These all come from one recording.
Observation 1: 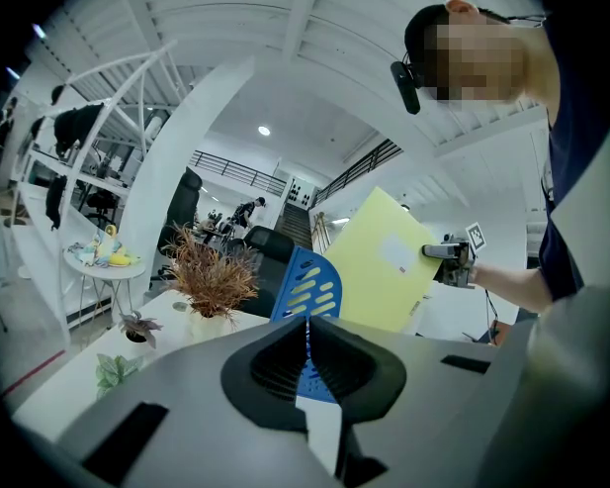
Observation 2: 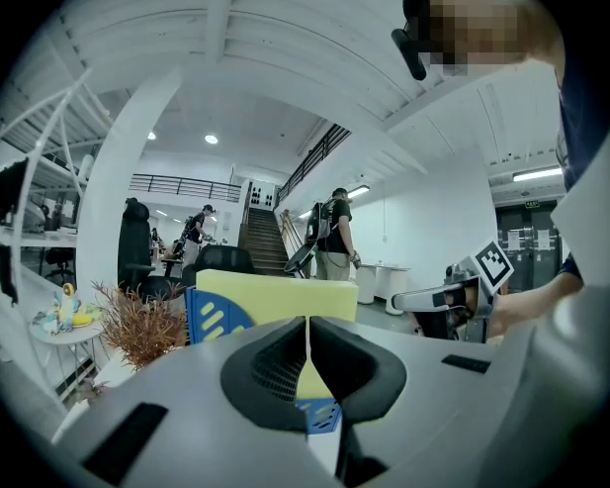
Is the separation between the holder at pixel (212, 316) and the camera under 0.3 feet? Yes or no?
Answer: No
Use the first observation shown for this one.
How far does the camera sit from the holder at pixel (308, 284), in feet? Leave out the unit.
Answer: 0.8
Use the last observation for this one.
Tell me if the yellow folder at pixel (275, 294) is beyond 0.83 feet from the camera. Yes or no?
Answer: No
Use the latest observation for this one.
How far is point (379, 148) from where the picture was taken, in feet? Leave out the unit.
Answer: 5.7
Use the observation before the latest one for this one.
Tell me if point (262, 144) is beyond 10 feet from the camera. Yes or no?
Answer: Yes
